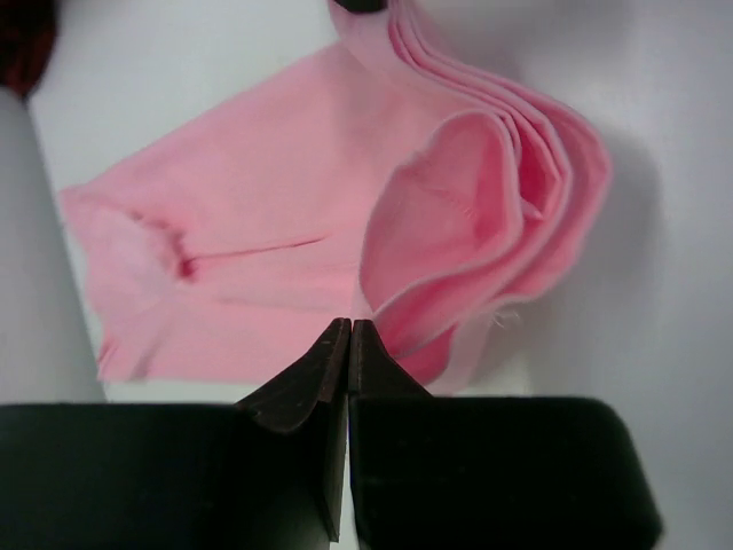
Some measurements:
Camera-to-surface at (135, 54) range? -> 38.7 centimetres
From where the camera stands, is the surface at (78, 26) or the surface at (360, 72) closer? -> the surface at (360, 72)
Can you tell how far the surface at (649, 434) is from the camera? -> 20.9 centimetres
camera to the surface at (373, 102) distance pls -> 25.6 centimetres
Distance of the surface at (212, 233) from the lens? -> 36.7 centimetres
